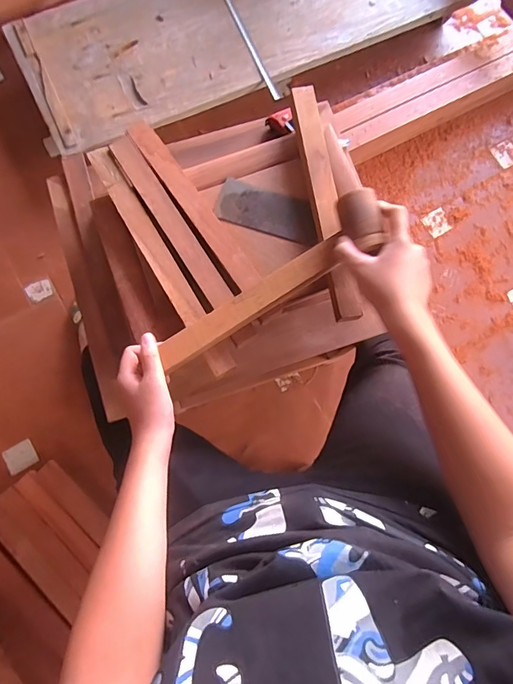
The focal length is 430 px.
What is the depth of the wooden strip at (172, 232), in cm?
57.5
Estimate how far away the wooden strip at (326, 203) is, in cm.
58.8
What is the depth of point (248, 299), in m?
0.51
